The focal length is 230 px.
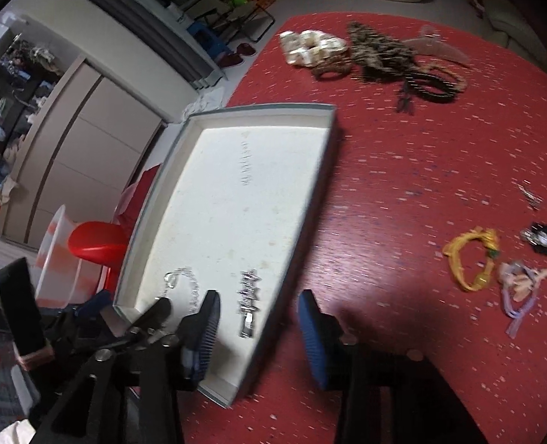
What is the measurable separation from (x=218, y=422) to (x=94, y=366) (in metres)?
0.20

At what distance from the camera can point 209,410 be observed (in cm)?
18.1

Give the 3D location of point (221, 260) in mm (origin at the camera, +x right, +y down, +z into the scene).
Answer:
(-52, 39, 227)

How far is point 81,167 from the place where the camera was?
990mm

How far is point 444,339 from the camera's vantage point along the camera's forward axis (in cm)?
12.8

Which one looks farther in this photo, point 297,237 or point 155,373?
point 297,237

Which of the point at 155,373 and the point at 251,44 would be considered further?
the point at 251,44

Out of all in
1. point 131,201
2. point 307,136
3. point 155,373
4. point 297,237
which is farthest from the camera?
point 131,201

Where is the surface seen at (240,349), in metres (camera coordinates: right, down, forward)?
(-0.029, 0.119, 0.190)

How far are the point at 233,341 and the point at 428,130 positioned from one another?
0.944 feet

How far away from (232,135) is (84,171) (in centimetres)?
131.0

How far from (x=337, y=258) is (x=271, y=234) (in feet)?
0.21

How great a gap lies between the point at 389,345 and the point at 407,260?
70mm

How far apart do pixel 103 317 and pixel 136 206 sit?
0.75m

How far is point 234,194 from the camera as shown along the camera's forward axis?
247 millimetres

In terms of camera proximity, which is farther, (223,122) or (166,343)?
(223,122)

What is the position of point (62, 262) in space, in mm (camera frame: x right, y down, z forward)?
(-728, 124, 542)

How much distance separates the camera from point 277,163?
0.24m

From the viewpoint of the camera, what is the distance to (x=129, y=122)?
116.7 cm

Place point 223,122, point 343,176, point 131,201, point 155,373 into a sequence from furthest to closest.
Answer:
point 131,201, point 223,122, point 343,176, point 155,373

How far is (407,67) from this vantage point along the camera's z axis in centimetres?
20.1

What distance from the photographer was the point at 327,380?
0.220 ft

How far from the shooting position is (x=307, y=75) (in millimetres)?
274
